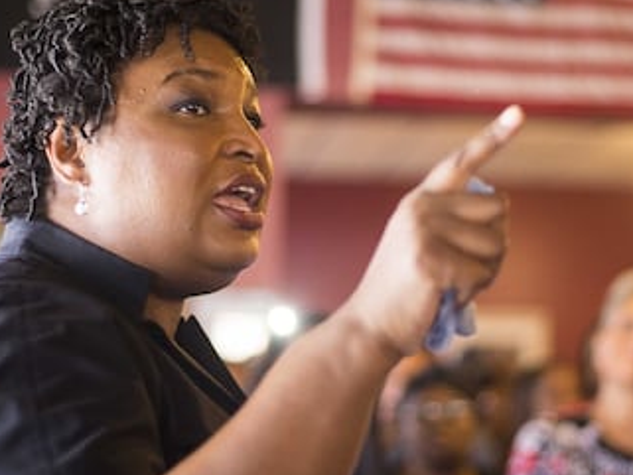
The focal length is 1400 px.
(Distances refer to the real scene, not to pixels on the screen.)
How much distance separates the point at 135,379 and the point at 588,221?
11511 mm

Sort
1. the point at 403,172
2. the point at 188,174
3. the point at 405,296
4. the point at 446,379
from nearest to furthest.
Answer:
the point at 405,296 → the point at 188,174 → the point at 446,379 → the point at 403,172

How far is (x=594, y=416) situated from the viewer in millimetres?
3946

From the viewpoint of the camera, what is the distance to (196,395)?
1352 mm

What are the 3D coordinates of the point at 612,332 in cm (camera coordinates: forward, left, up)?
(403, -85, -27)

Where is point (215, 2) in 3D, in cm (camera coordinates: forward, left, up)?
(153, 11, 26)

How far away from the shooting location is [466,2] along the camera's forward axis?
6.24m

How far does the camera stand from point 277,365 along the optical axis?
3.64ft

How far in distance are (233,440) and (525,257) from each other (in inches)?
445

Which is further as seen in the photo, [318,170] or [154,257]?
[318,170]

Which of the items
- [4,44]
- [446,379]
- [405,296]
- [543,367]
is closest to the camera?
[405,296]

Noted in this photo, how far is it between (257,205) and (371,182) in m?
10.6

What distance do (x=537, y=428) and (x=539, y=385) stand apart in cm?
318

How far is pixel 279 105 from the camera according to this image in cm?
626

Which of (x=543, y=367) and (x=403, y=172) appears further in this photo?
(x=403, y=172)

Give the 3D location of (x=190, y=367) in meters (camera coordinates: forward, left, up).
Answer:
(1.42, 0.13, -0.13)

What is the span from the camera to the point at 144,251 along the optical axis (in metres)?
1.39

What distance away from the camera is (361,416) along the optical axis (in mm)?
1093

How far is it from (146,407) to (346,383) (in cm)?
21

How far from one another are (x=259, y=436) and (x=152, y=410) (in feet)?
0.60

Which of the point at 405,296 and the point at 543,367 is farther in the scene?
the point at 543,367

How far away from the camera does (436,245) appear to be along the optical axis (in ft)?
3.55

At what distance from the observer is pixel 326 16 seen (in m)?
6.22
